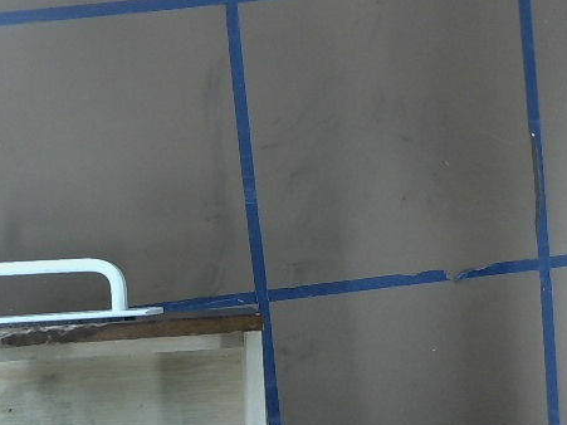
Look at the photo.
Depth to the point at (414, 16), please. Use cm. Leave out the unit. 48.5
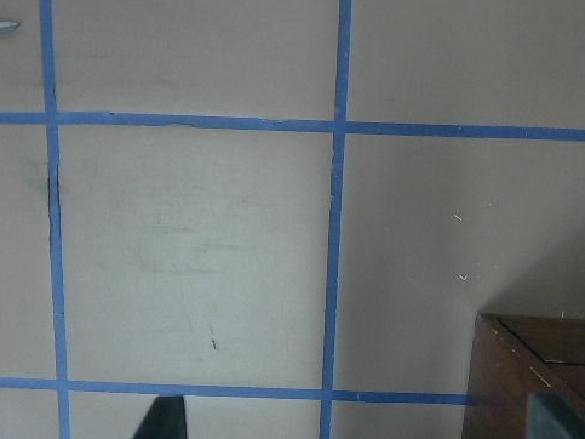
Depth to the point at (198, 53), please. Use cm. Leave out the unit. 47.1
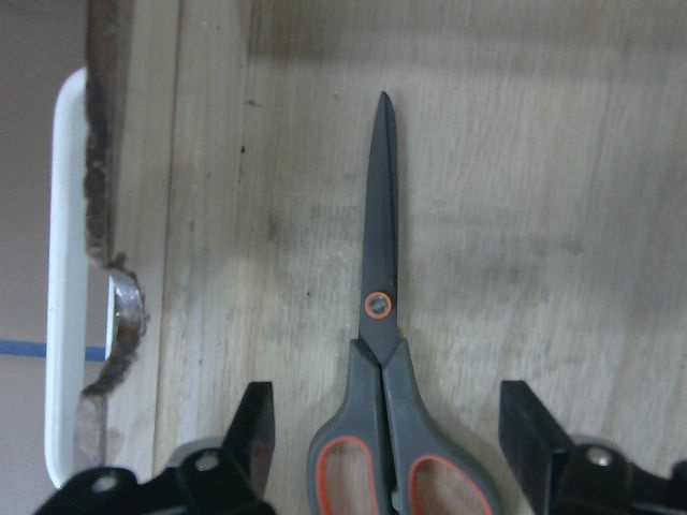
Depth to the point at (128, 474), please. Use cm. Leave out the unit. 10.3
